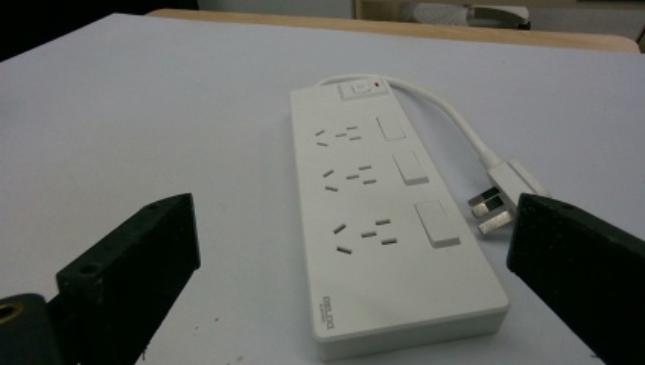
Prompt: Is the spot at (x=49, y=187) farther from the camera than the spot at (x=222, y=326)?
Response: yes

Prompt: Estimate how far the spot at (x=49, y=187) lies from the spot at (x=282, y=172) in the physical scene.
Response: 7.7 inches

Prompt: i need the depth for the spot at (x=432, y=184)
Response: 7.5 inches

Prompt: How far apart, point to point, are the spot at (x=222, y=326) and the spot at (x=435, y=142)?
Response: 7.7 inches

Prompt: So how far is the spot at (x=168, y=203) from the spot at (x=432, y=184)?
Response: 5.8 inches

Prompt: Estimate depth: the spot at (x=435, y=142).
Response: 10.1 inches

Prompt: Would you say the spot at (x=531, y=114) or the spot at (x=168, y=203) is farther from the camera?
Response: the spot at (x=531, y=114)

